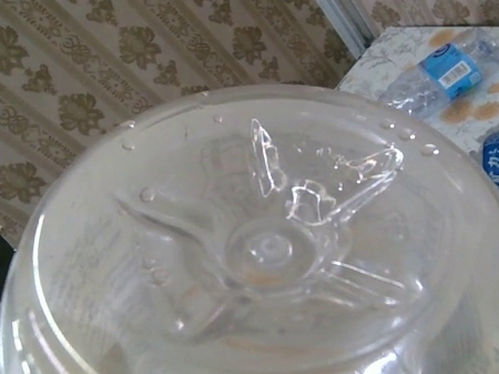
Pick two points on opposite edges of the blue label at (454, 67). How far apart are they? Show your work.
Real size ≈ 4.8 cm
Edge pixels: (438, 83), (467, 56)
Size in pixels = sqrt((467 - 438)^2 + (83 - 56)^2) = 40 px
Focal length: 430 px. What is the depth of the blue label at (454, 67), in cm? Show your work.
Distance from the camera = focal length * real size / size in pixels = 430 * 4.8 / 40 = 51.6 cm
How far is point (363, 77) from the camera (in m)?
0.76
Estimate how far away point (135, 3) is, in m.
0.67
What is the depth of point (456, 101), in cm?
58.1
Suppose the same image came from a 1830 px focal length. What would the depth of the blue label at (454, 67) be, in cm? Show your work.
Distance from the camera = focal length * real size / size in pixels = 1830 * 4.8 / 40 = 219.6 cm
